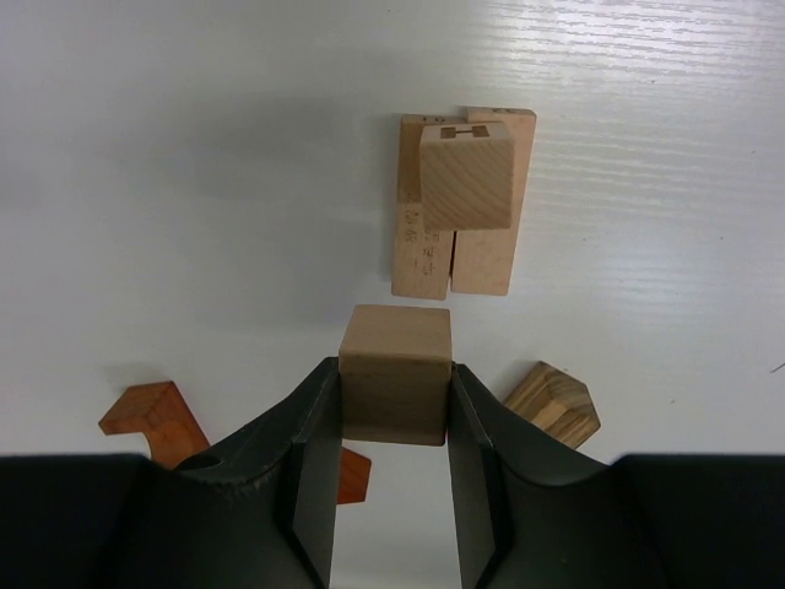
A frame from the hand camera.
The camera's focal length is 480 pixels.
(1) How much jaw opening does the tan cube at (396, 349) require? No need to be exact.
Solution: 0.03 meters.
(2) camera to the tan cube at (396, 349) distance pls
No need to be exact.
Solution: 0.13 meters.
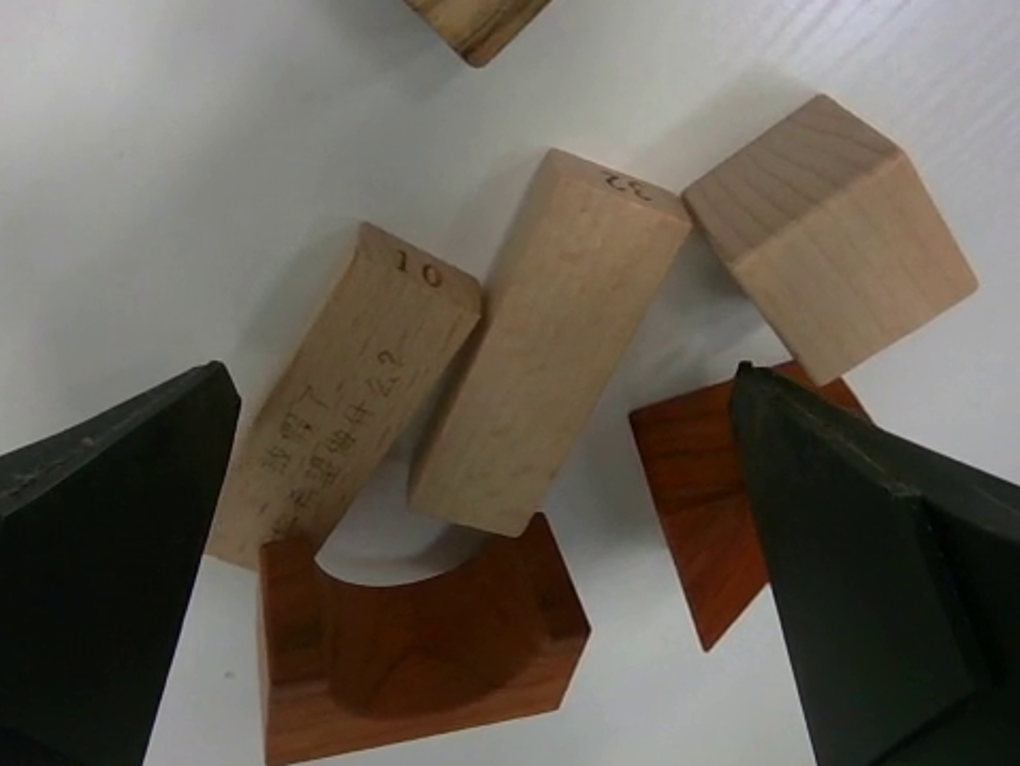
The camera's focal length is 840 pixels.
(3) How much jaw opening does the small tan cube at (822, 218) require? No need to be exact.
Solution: 0.03 meters.
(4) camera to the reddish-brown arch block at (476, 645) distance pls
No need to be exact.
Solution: 0.16 meters.
